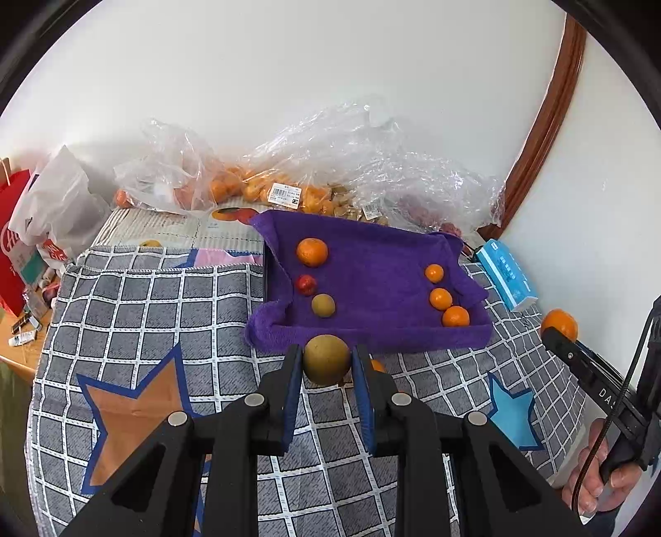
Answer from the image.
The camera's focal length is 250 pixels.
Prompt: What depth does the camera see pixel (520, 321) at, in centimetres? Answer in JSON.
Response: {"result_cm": 40.4}

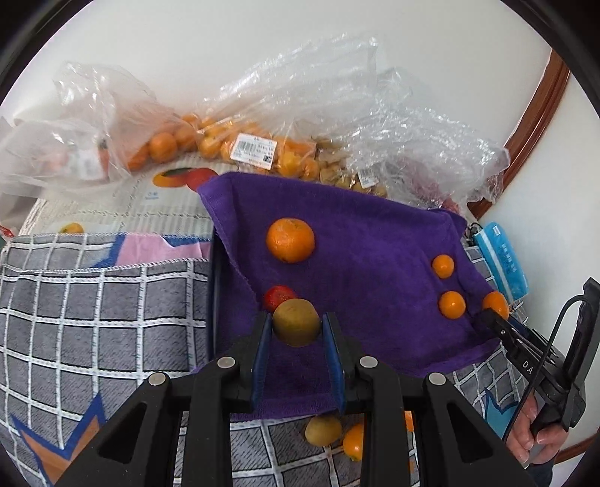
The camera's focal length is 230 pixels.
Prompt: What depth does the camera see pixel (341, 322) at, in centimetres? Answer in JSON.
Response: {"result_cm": 18.8}

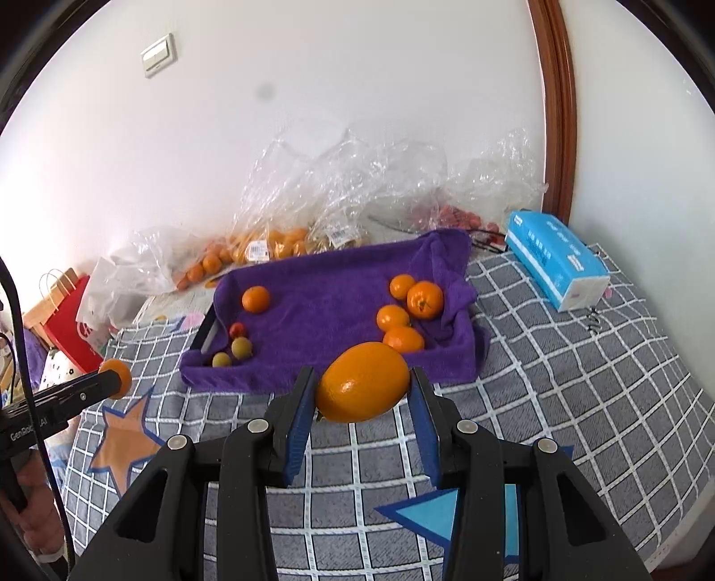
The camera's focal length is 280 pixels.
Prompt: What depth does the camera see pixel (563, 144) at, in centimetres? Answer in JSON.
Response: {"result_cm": 39.4}

